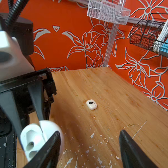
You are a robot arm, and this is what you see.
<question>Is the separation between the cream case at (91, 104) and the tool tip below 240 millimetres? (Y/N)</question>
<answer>N</answer>
